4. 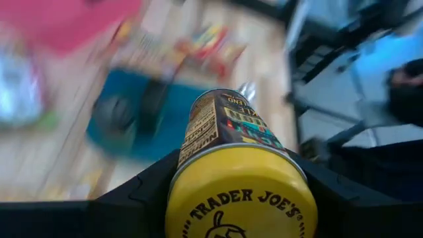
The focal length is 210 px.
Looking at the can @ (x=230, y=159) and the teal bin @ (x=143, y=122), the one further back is the teal bin.
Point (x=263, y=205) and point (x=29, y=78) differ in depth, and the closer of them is point (x=263, y=205).
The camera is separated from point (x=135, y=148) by 0.330 metres.
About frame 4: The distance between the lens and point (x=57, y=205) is 0.035 metres.
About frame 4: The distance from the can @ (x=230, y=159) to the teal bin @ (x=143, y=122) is 0.264 metres.
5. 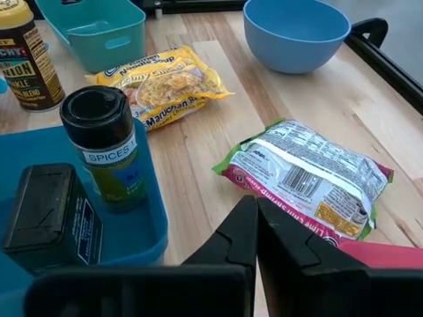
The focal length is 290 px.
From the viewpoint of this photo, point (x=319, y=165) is 0.252 metres away.
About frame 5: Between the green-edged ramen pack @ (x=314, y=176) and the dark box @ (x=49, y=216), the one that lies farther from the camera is the green-edged ramen pack.
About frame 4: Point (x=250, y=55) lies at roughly 0.529 metres from the camera.
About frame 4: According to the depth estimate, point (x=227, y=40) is 0.474 metres from the camera.
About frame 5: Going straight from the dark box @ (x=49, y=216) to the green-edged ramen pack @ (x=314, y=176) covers 0.200 metres.
